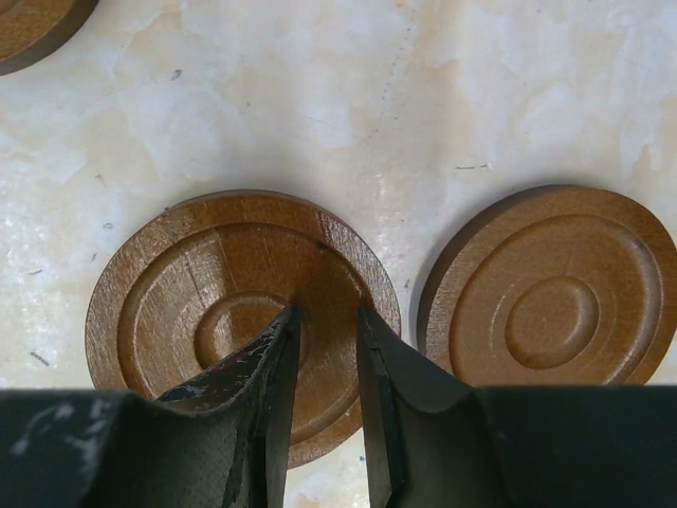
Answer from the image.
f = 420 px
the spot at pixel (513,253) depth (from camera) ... 0.15 metres
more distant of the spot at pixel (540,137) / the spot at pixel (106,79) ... The spot at pixel (540,137)
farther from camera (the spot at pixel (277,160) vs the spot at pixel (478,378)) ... The spot at pixel (478,378)
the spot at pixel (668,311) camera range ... 0.17 metres
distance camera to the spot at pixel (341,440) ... 0.16 metres
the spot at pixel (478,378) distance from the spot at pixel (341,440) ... 0.06 metres
